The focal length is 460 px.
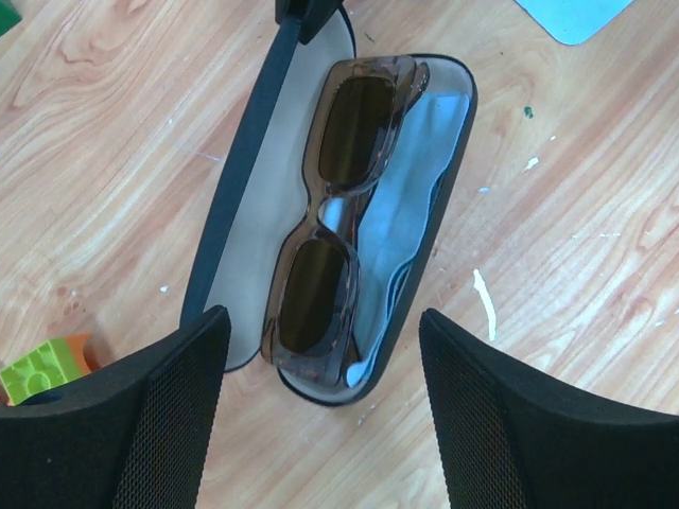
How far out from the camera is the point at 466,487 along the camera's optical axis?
0.330 ft

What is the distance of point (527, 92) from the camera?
22.7 centimetres

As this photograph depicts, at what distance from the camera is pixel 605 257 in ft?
0.711

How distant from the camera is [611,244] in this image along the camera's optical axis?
217mm

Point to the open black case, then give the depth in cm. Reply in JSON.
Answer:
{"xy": [232, 212], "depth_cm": 15.9}

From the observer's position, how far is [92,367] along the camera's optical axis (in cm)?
23.3

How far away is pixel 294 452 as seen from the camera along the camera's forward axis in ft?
0.728

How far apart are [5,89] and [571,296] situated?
321 mm

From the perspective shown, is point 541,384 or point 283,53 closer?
point 541,384

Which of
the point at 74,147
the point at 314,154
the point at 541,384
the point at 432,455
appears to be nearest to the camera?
the point at 541,384

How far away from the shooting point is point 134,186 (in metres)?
0.241

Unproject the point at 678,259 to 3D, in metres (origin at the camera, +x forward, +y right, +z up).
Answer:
(0.214, 0.156, -0.002)

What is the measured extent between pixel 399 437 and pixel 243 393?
0.259 feet

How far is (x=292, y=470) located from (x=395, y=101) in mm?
177

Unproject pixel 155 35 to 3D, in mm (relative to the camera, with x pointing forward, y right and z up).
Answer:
(247, -101, 120)

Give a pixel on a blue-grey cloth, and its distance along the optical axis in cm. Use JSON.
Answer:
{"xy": [407, 202], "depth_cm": 18.6}

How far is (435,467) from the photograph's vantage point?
0.216 metres

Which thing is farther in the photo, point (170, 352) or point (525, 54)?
point (525, 54)

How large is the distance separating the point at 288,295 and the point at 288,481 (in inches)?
3.93
